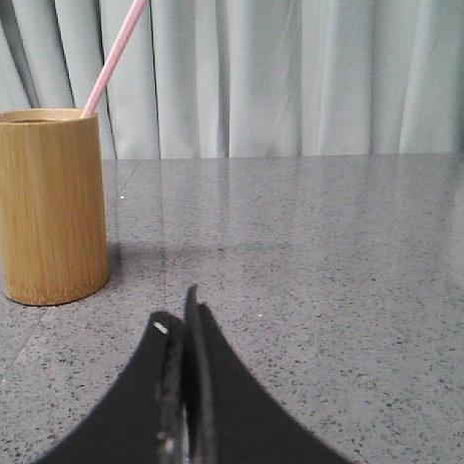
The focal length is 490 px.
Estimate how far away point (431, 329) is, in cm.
30.9
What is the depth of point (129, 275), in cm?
39.6
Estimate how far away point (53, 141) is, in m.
0.319
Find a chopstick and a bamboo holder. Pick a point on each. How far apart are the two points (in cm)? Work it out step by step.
Chopstick: at (117, 50), depth ≈ 33.6 cm
Bamboo holder: at (47, 206), depth ≈ 33.1 cm
Gap across the image ≈ 11.6 cm
Depth gap = 33.6 - 33.1 = 0.5 cm
Total distance = √(gap across the image² + depth gap²) = √(11.6² + 0.5²) = 11.6 cm
